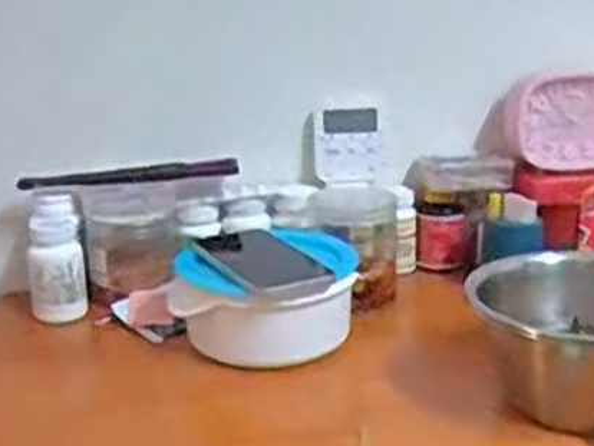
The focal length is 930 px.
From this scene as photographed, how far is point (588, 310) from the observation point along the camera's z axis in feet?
2.292

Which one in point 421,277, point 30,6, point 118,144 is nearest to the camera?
point 30,6

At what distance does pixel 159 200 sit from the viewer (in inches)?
36.13

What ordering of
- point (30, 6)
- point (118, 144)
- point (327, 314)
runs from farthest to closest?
point (118, 144), point (30, 6), point (327, 314)

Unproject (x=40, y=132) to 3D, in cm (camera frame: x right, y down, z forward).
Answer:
(-27.2, -9.6, 99.3)

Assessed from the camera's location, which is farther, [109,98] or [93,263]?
[109,98]

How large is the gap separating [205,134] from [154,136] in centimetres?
7.5

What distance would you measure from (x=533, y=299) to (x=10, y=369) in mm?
467

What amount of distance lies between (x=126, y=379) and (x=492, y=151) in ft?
1.424

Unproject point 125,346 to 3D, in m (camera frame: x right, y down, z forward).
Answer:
(-0.154, 0.111, 0.834)

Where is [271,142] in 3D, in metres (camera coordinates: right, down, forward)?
(-0.033, -0.104, 1.220)

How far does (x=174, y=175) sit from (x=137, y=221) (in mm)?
59

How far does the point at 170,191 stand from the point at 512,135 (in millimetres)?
352

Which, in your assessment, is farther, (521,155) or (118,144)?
(118,144)

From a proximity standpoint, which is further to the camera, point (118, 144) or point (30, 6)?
point (118, 144)

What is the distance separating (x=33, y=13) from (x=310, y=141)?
29.7 cm

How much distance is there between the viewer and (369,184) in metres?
0.968

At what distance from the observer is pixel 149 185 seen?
91.5 centimetres

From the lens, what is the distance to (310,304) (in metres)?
0.751

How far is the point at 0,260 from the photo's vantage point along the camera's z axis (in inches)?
40.13

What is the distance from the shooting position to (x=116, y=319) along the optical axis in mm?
855

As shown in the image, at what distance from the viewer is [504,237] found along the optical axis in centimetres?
90.1

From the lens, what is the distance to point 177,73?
1.104 m
